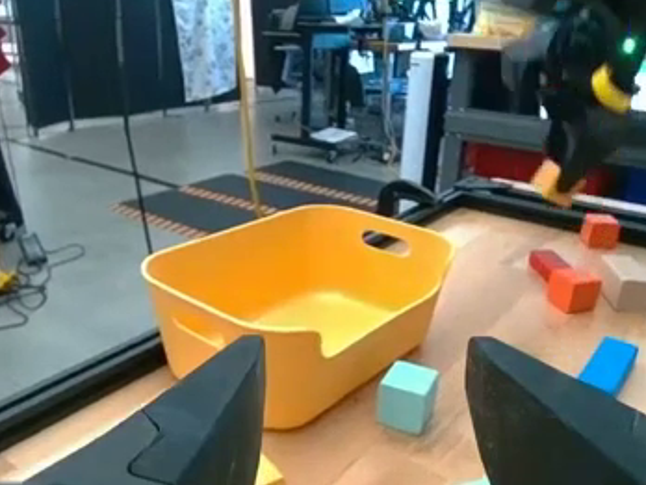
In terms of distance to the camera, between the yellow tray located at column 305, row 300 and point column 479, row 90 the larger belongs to point column 479, row 90.
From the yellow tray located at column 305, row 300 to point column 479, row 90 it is 215 cm.
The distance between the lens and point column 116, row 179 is 415 cm.
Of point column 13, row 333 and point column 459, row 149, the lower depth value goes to point column 13, row 333.
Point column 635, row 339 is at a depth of 48 cm.
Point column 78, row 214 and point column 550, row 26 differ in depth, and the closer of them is point column 550, row 26.
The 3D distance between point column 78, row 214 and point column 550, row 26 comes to 340 cm.
